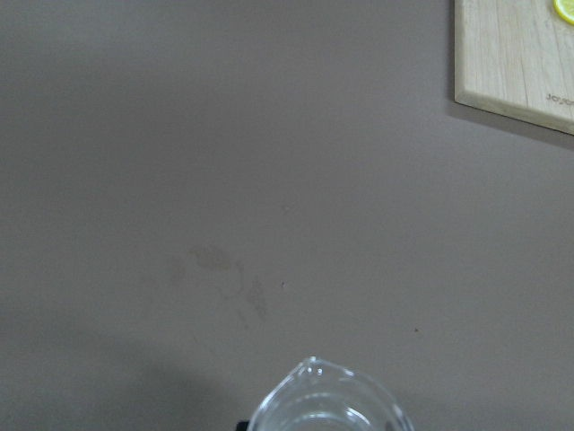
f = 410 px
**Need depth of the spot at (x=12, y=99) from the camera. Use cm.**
I'd say 32.4 centimetres.

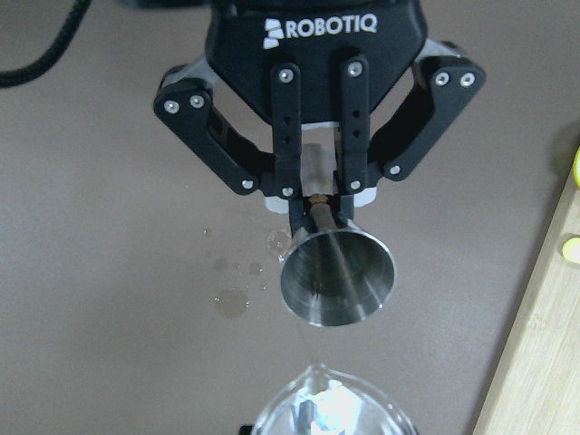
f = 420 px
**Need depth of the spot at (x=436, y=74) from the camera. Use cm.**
I'd say 17.3 centimetres.

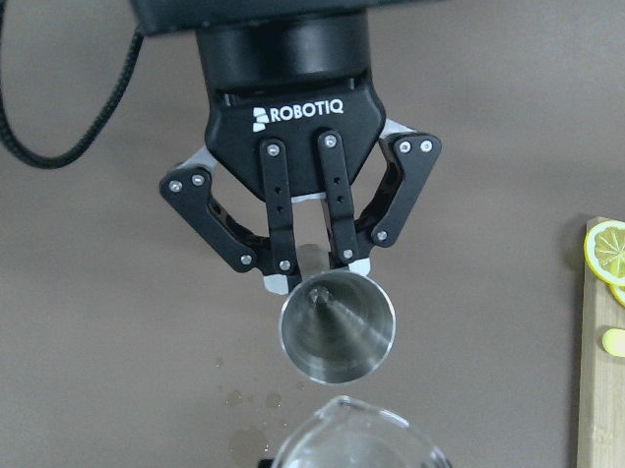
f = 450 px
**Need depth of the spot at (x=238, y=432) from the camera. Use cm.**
I'd say 36.0 centimetres.

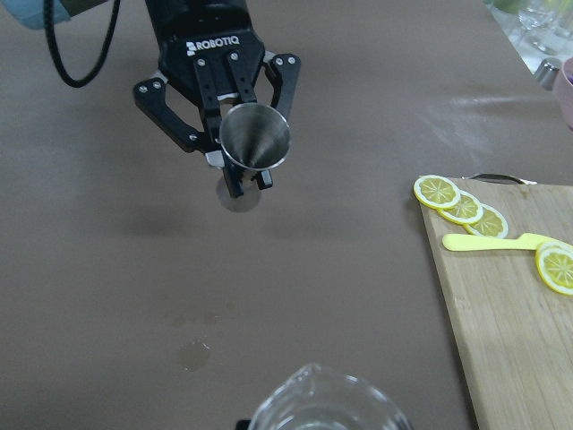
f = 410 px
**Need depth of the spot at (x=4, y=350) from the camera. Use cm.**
I'd say 37.5 centimetres.

